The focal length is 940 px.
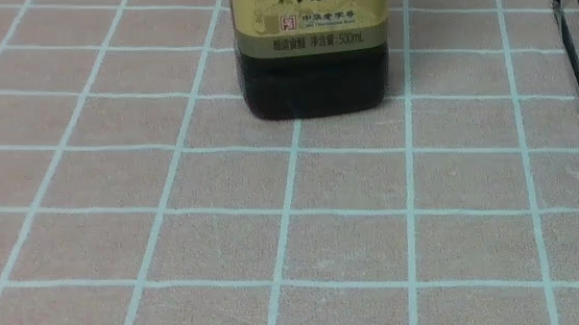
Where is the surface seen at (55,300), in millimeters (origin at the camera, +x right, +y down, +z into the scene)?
(-80, 48, 335)

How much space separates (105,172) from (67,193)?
18 millimetres

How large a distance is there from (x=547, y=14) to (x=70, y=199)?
0.25 m

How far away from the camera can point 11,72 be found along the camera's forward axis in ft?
1.49

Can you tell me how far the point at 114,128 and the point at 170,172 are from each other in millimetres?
41

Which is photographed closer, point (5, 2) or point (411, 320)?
point (411, 320)

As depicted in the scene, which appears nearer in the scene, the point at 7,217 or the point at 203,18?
the point at 7,217

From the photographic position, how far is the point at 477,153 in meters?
0.39

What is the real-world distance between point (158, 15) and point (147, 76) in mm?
56

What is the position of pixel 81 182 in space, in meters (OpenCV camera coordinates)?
(-0.082, 0.009, 0.387)

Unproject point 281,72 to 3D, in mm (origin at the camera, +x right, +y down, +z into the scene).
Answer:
(-3, -37, 398)

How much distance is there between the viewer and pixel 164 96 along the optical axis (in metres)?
0.43

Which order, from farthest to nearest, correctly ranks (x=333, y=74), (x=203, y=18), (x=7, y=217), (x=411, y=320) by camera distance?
(x=203, y=18)
(x=333, y=74)
(x=7, y=217)
(x=411, y=320)

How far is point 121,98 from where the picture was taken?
1.418 ft

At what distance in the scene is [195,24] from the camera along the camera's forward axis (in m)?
0.48

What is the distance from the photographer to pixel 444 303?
1.050ft

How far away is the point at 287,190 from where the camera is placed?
375mm

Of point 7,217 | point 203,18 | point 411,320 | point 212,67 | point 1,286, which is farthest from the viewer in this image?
point 203,18

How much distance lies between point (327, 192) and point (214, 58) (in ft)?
0.37

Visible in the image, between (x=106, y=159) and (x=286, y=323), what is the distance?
120 millimetres

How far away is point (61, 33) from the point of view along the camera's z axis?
479 millimetres

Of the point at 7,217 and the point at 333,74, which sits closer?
the point at 7,217

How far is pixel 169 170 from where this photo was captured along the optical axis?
38.9 cm
